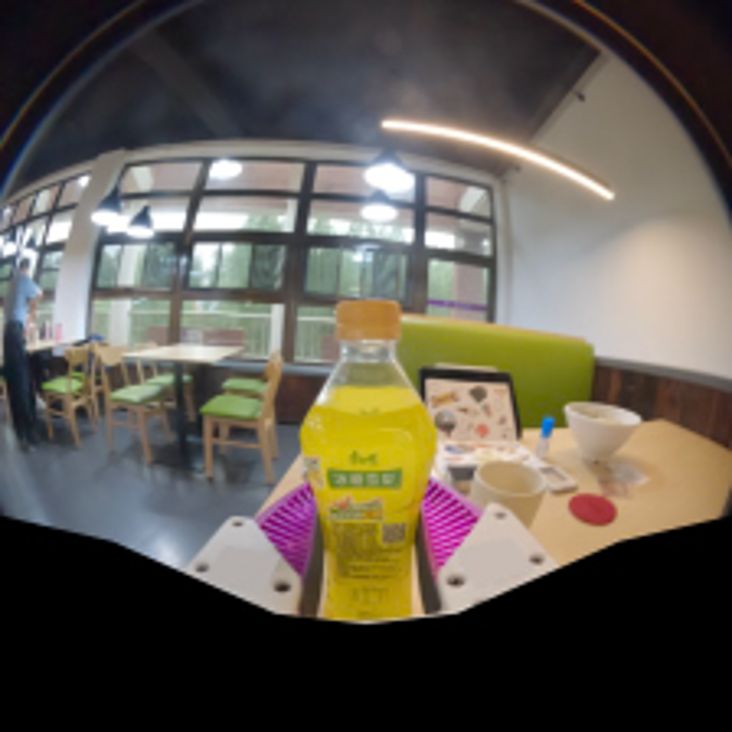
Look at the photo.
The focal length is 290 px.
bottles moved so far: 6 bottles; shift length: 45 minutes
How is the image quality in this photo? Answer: The image is rather soft and low in resolution, with strong fisheye distortion and dark edges.
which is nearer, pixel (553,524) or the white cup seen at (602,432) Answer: Pixel (553,524)
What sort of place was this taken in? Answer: A café or canteen-style dining area
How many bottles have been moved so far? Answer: 6 bottles have been moved so far.
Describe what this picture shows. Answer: A gripper with purple ribbed fingers holds a bottle of yellow drink with an orange cap, with a table holding a cup, a bowl and a sticker-covered laptop-like item behind it, and more tables, chairs and large windows further back.
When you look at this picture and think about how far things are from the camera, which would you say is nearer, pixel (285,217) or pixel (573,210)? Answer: Pixel (573,210)
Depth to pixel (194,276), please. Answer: 2.70 metres
